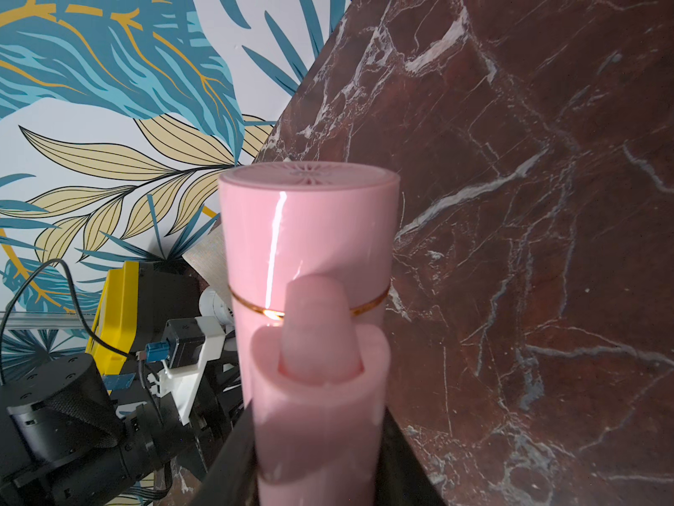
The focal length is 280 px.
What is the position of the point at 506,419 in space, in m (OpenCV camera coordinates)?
(0.114, 0.105, 0.204)

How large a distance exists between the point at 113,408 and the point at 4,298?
2.474 feet

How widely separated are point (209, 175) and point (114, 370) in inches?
16.30

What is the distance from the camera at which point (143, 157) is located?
50.3 cm

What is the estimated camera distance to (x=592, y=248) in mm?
187

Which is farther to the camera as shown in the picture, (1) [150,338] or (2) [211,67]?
(1) [150,338]

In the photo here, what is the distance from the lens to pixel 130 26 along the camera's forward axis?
1.188 ft

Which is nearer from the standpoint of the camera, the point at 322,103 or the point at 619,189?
the point at 619,189

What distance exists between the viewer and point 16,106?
381mm

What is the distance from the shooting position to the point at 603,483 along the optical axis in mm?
170

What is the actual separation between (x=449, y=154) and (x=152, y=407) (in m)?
0.36

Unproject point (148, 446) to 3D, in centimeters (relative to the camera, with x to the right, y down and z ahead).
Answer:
(-17.2, 16.4, 24.7)

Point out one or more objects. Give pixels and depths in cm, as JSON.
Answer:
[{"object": "pink hair dryer", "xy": [307, 246], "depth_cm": 8.3}]

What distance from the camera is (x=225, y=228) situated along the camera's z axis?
9.5 centimetres

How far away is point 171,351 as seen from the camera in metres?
0.24

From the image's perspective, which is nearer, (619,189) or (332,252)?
(332,252)

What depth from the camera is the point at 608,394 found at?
0.17 meters

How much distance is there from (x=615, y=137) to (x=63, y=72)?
2.030 ft
